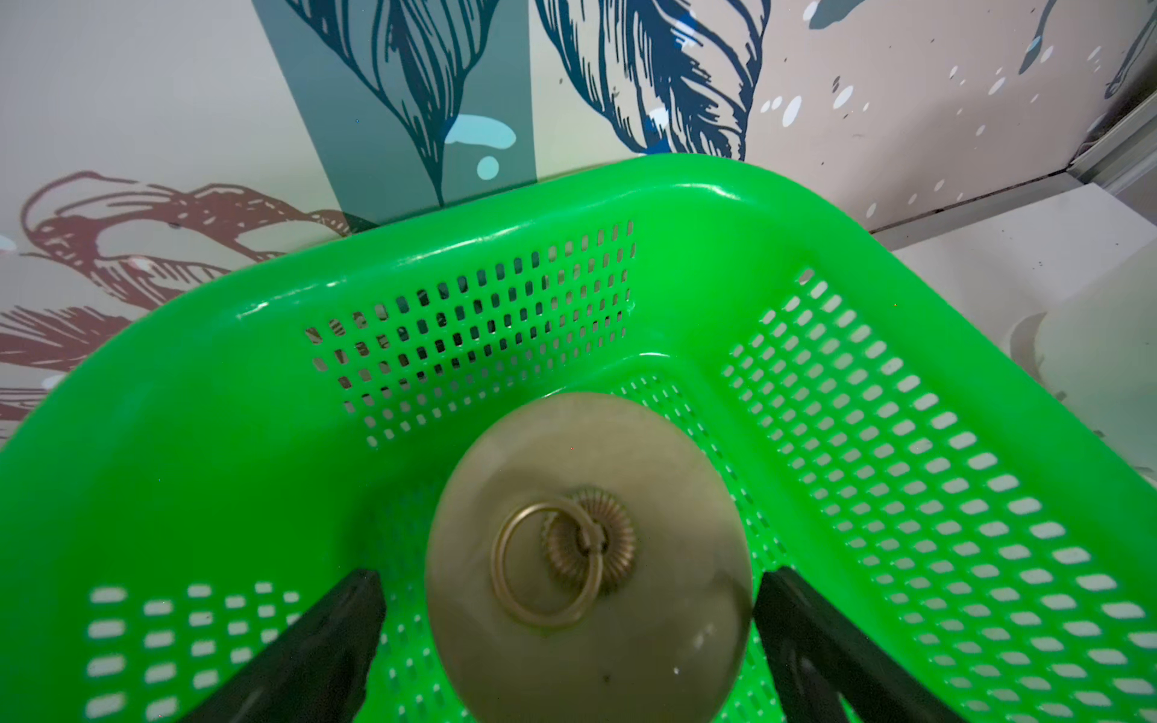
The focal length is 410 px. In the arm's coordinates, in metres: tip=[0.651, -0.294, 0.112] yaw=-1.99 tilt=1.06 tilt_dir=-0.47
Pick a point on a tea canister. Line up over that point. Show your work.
Tea canister: at (657, 476)
Where the gripper would land: (571, 583)
Gap right in the image ~ 0.022 m
Gap up in the image ~ 0.023 m
Image right, in the arm's axes = (cos(yaw), sin(yaw)) = (cos(-1.99), sin(-1.99)) = (-0.407, -0.913)
Image up, in the arm's axes = (-sin(yaw), cos(yaw)) = (0.913, -0.407)
Move = gap right * image right + gap up * image up = 0.022 * (-0.407, -0.913) + 0.023 * (0.913, -0.407) = (0.012, -0.029) m
New position = tip + move = (0.651, -0.294) + (0.012, -0.029) = (0.663, -0.323) m
Distance to move = sqrt(0.012**2 + (-0.029)**2) = 0.031 m
Lined up before the move (within 0.02 m)? 0.031 >= 0.02, so no
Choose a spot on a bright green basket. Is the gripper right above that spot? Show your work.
Bright green basket: at (689, 181)
Where the gripper would land: (571, 583)
Gap right in the image ~ 0.047 m
Gap up in the image ~ 0.135 m
Image right, in the arm's axes = (cos(yaw), sin(yaw)) = (cos(-1.99), sin(-1.99)) = (-0.407, -0.913)
Image up, in the arm's axes = (-sin(yaw), cos(yaw)) = (0.913, -0.407)
Move = gap right * image right + gap up * image up = 0.047 * (-0.407, -0.913) + 0.135 * (0.913, -0.407) = (0.104, -0.098) m
New position = tip + move = (0.651, -0.294) + (0.104, -0.098) = (0.755, -0.392) m
Distance to move = sqrt(0.104**2 + (-0.098)**2) = 0.143 m
Lined up (within 0.02 m)? 0.143 >= 0.02, so no
